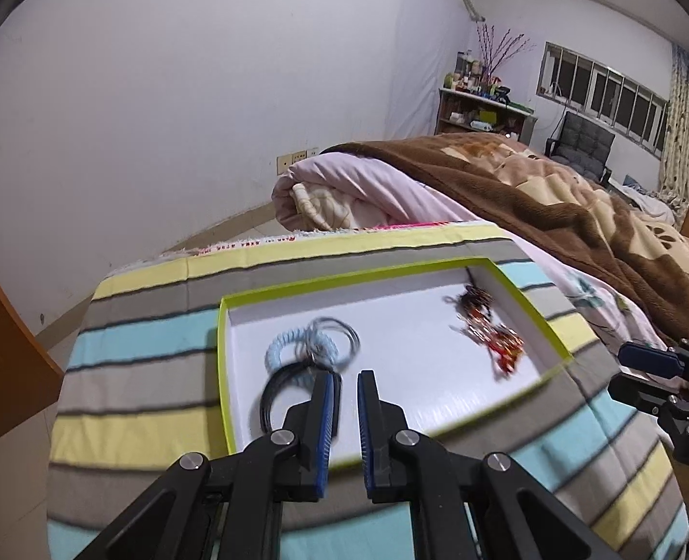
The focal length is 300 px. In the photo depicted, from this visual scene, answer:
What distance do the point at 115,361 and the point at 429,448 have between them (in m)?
0.28

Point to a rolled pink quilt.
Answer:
[352, 197]

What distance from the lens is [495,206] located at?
590 millimetres

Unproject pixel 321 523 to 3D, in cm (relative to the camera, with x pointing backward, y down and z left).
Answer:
(-13.6, 14.7, 1.5)

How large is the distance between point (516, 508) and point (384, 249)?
1.073 feet

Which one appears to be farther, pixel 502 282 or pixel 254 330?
pixel 502 282

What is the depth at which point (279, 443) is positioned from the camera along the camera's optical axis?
0.234ft

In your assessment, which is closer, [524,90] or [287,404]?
[287,404]

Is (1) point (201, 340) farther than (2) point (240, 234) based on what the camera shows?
No

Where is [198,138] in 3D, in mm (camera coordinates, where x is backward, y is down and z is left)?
(-952, -555, 558)

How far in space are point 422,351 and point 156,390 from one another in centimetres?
22.8

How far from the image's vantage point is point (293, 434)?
76 millimetres

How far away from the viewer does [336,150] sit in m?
0.66

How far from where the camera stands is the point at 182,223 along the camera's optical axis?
1.08 m

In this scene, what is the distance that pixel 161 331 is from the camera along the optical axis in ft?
0.80

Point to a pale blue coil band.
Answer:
(299, 346)

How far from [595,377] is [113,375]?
47.3 centimetres

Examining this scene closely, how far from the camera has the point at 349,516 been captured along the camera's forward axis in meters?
0.14

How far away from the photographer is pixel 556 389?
21.2 centimetres
